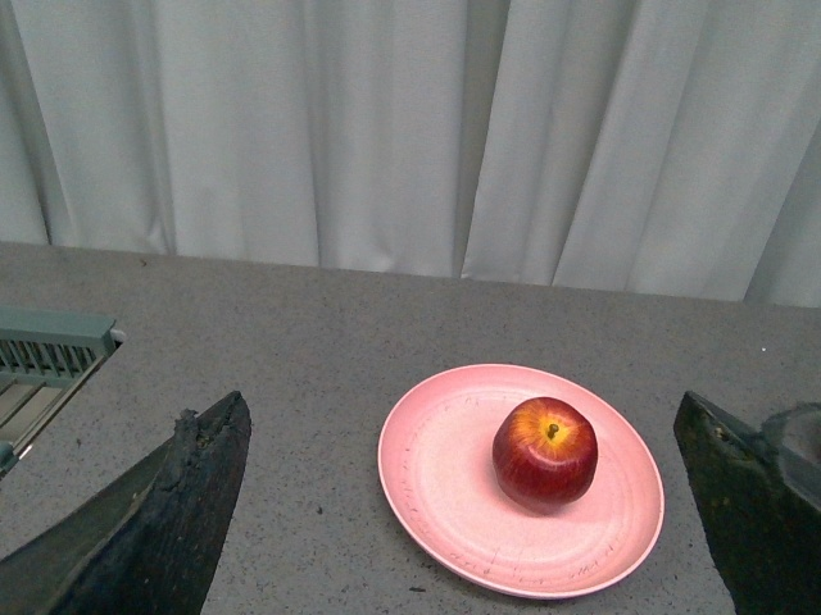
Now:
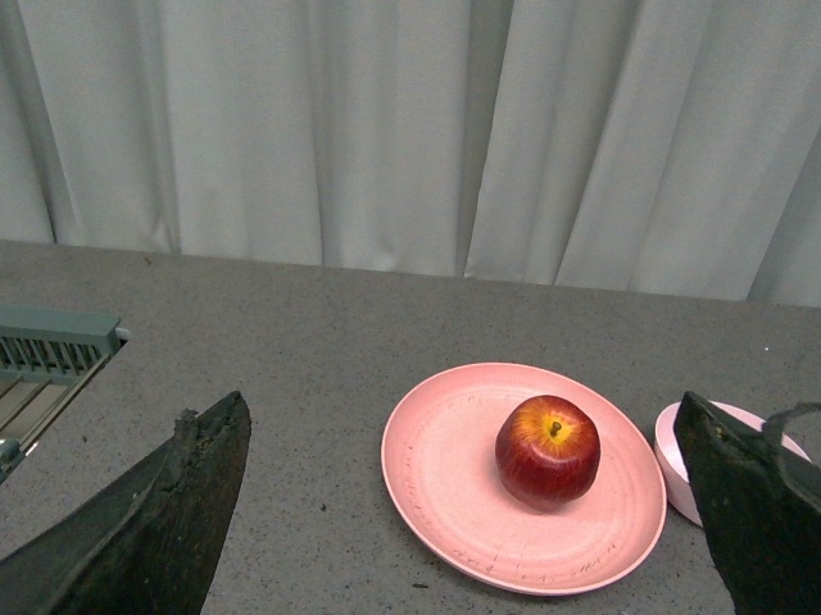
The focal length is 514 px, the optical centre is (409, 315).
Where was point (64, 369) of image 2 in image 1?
[59, 371]
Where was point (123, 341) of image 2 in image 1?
[118, 343]
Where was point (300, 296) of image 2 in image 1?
[297, 297]
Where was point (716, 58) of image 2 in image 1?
[713, 58]
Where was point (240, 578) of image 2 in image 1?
[235, 582]
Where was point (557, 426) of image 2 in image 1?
[554, 427]
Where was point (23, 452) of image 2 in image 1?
[17, 456]
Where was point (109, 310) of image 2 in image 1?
[104, 312]
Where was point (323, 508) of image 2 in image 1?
[320, 511]
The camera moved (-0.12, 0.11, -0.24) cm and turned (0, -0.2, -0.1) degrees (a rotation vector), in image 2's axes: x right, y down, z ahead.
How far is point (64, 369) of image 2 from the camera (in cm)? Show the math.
Match in image 1: (59, 371)
Lens distortion: small
Without the rotation = (59, 371) rotated by (0, 0.2, 0.1) degrees = (62, 370)
Parallax in x = 62 − 64 = -2 px, too small to triangulate
Depth by eye ≈ 62.3 cm
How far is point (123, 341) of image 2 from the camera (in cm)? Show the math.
Match in image 1: (118, 343)
Lens distortion: small
Without the rotation = (118, 343) rotated by (0, 0.2, 0.1) degrees = (120, 342)
Parallax in x = 120 − 123 = -3 px, too small to triangulate
Depth by eye ≈ 61.2 cm
